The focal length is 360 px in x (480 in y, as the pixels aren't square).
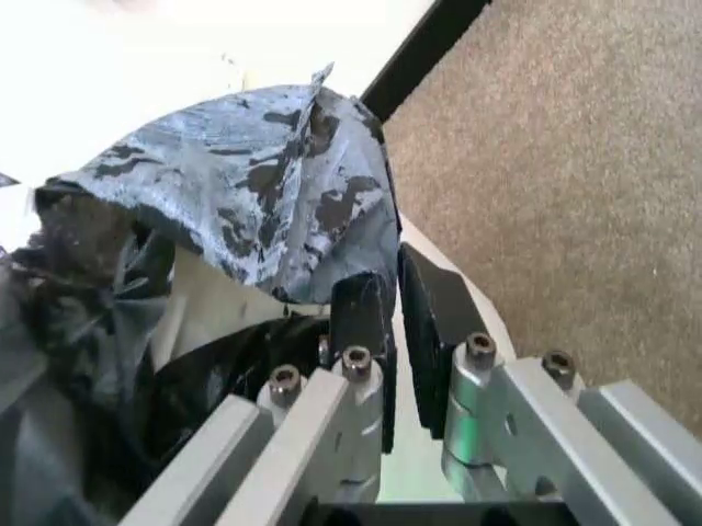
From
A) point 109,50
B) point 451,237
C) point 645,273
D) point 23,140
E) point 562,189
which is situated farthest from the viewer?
point 23,140

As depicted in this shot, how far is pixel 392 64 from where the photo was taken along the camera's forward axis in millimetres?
512

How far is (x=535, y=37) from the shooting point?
37.8 centimetres

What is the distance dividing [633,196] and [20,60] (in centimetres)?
74.8

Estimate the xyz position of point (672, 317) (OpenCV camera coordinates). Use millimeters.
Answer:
(205, 25, 223)

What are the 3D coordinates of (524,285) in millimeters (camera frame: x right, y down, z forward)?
(155, 14, 311)

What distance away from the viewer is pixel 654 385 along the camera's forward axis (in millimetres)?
222

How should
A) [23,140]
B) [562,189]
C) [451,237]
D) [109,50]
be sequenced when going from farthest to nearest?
1. [23,140]
2. [109,50]
3. [451,237]
4. [562,189]

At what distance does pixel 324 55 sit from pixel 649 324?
0.442 meters

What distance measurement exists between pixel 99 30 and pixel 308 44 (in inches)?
11.21

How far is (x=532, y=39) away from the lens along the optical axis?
381 millimetres

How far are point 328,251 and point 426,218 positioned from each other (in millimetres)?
341

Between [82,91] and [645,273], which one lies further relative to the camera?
[82,91]

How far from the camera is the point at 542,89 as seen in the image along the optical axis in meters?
0.354

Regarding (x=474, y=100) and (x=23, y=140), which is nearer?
(x=474, y=100)

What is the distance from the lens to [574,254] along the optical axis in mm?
285

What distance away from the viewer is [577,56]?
0.333 m

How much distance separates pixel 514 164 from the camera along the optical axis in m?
0.355

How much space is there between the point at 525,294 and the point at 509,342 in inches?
1.48

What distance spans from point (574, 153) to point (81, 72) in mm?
643

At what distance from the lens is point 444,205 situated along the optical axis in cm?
41.8

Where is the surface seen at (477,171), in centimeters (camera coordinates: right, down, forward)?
(14.3, -7.8, 39.3)
